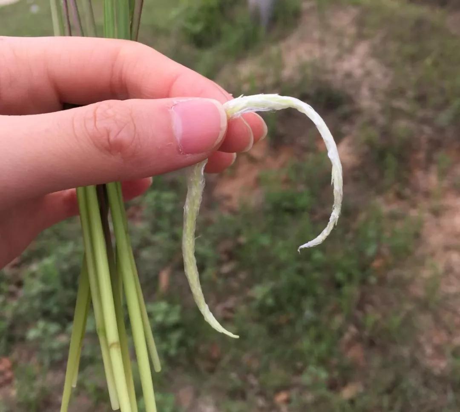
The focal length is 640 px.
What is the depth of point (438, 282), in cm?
24.8
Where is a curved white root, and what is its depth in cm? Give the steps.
Position in the image: (199, 188)
Edge pixels: (189, 284), (307, 105)
Size in pixels = sqrt((307 - 189)**2 + (284 - 105)**2) = 214 px
Actual size ~ 5.1 cm
Depth = focal length * actual size / size in pixels = 640 * 5.1 / 214 = 15.3 cm
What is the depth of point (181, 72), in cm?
18.0
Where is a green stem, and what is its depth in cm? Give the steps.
Position in the image: (138, 287)
Edge pixels: (116, 184), (157, 370)
Size in pixels = sqrt((157 - 116)**2 + (370 - 184)**2) = 190 px
Actual size ~ 5.2 cm
Depth = focal length * actual size / size in pixels = 640 * 5.2 / 190 = 17.5 cm
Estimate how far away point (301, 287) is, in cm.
25.0
